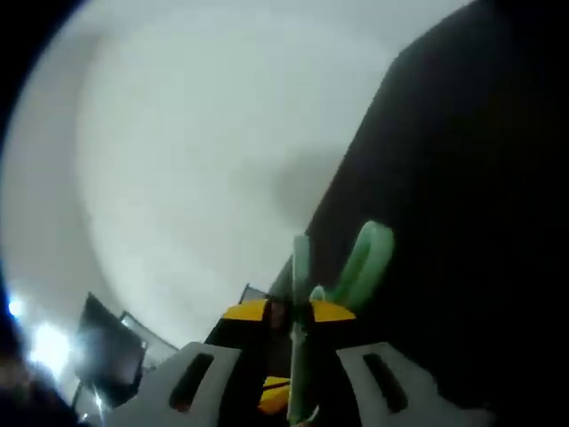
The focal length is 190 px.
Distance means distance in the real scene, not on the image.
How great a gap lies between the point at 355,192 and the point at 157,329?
2185 mm

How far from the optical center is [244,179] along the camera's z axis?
0.534 metres

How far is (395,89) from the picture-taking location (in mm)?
236

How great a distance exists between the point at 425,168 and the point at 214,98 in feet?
1.756

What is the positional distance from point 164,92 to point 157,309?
4.673 ft

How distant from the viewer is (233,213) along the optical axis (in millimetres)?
590

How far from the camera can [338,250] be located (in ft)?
0.825

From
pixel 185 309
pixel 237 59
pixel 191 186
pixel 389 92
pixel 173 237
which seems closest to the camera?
pixel 389 92

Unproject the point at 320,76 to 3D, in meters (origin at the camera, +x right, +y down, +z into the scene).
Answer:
(0.088, -0.358, 0.377)

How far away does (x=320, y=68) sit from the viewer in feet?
1.204

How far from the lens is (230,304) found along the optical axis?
2.705ft

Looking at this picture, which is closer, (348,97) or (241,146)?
(348,97)

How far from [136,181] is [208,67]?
0.530 meters

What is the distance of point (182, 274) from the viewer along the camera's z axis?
781 mm

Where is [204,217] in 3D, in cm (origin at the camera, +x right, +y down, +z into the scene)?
(-28.6, 0.6, 61.4)

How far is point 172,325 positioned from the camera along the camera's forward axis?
45.33 inches

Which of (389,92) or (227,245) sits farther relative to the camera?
(227,245)

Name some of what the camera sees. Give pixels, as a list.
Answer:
- dustpan handle (300, 338)
